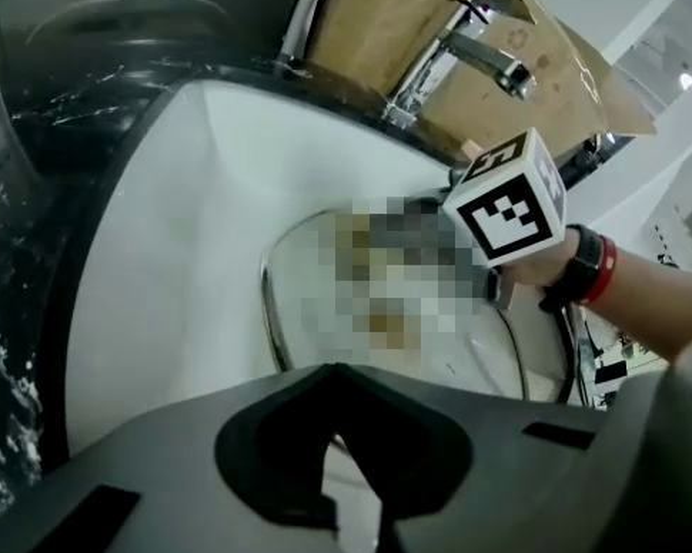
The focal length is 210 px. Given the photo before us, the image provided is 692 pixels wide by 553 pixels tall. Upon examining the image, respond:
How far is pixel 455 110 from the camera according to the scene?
27.1 cm

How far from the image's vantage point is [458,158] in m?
0.254

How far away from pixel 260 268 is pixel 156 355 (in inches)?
4.82

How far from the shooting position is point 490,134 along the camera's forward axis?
12.28 inches

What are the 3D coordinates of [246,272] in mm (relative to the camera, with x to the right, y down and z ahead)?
(-85, -2, 173)

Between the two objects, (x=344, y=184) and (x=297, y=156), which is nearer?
(x=297, y=156)

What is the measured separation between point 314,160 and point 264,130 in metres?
0.062

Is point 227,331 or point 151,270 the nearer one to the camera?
point 151,270

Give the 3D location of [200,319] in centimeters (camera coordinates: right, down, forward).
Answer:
(-9.0, 2.8, 11.7)

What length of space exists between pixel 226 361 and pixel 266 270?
96 millimetres

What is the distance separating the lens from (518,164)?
0.326 ft

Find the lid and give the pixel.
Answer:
(472, 334)

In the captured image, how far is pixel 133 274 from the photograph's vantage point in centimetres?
7.2

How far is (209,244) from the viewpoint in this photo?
0.140 metres

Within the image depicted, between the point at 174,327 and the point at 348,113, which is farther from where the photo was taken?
the point at 348,113

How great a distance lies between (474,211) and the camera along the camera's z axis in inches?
5.27

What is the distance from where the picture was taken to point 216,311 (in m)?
0.131

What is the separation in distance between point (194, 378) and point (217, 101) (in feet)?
0.703
